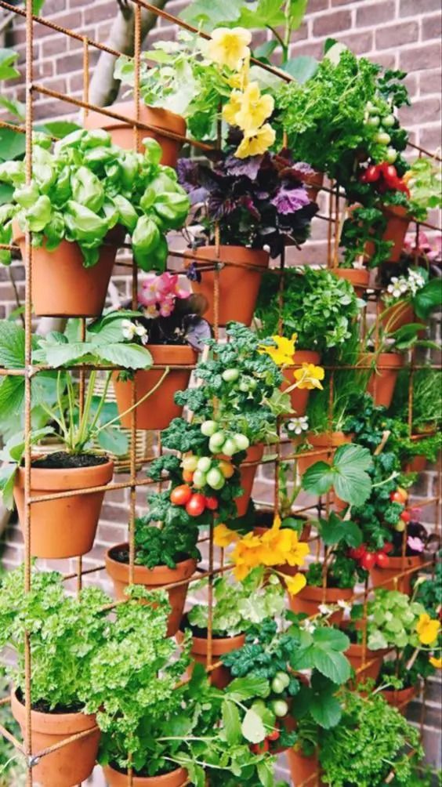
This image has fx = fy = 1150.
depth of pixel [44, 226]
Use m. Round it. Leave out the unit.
1.4

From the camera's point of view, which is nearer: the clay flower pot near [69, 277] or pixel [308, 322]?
clay flower pot near [69, 277]

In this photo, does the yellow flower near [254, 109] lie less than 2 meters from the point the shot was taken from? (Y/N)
Y

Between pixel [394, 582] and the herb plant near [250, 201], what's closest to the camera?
herb plant near [250, 201]

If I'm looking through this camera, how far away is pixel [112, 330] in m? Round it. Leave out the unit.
1.5

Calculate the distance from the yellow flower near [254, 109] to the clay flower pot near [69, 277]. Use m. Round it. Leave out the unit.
0.4

